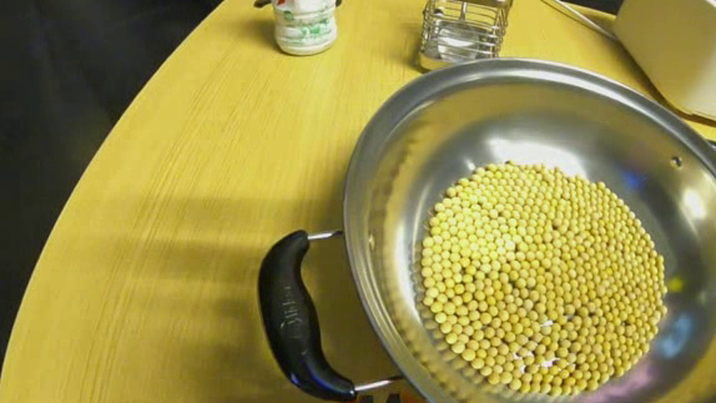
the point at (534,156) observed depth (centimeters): 27
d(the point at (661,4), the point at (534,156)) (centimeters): 35
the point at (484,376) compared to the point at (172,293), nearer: point at (484,376)
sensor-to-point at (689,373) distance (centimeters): 16
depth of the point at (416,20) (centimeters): 45
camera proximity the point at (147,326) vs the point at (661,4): point at (147,326)
